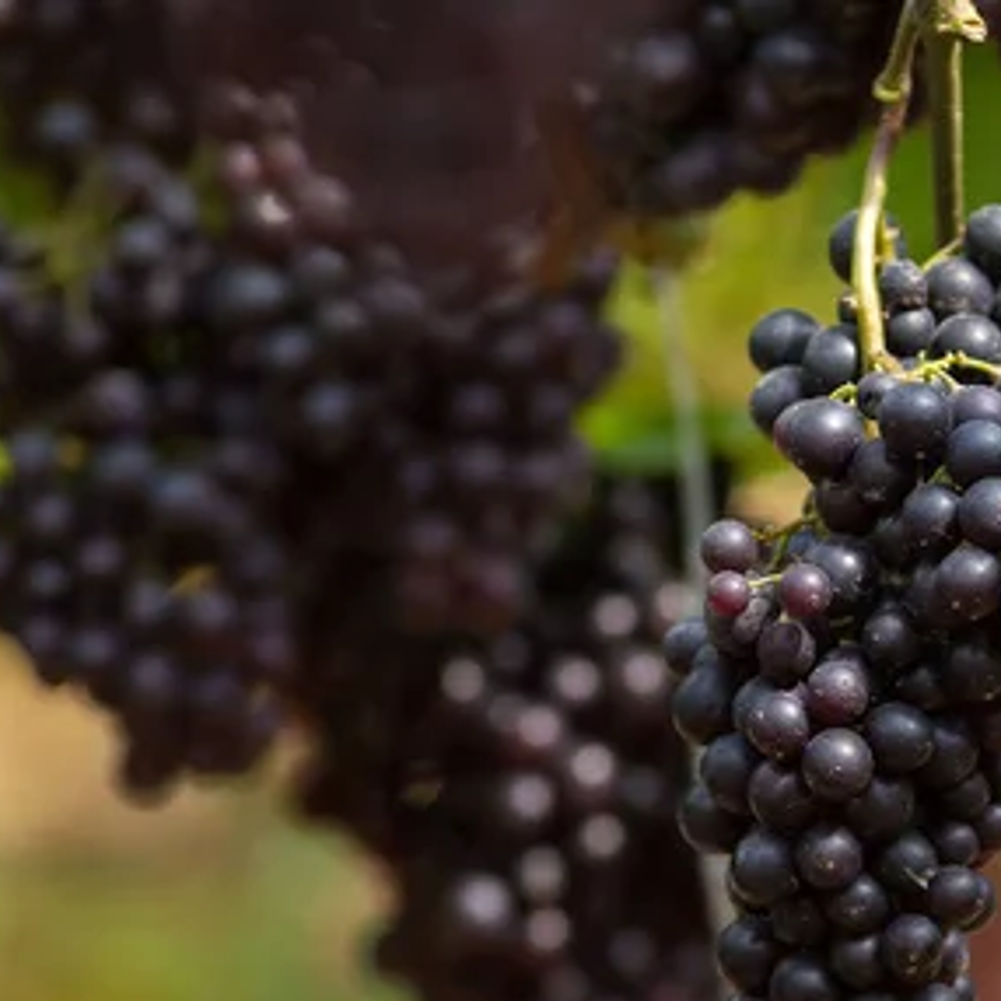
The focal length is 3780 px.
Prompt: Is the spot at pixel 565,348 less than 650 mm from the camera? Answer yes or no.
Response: no

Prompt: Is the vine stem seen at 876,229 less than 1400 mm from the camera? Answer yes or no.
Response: yes

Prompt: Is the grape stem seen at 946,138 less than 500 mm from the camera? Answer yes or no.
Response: no

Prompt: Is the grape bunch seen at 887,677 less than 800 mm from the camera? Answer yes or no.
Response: yes

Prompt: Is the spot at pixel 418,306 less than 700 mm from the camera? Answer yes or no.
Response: no

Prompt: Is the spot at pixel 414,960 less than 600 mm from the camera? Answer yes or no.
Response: no

